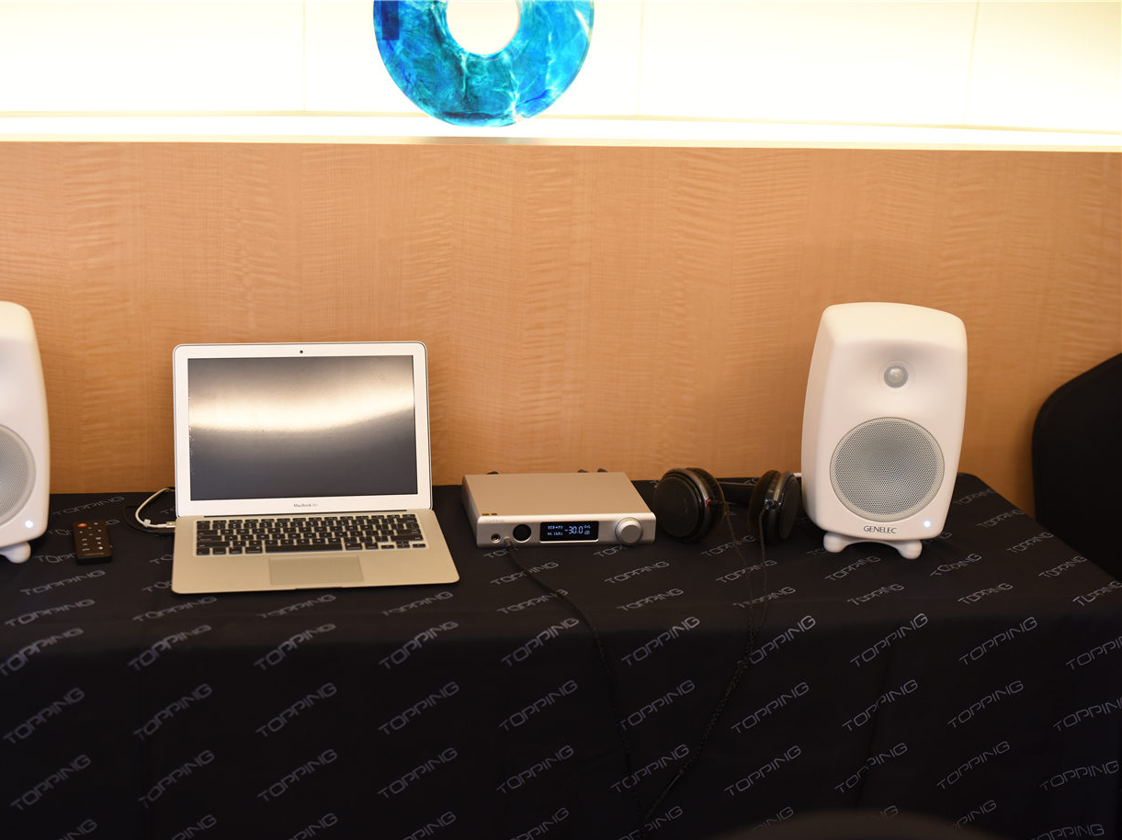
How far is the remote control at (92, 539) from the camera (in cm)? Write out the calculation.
Edge pixels: (92, 520), (92, 563)
Real span across the view ≈ 5.2 cm
Span in pixels = 563 - 520 = 43 px
Focal length ≈ 1470 px
Depth = focal length * real span / span in pixels = 1470 * 5.2 / 43 = 177.8 cm
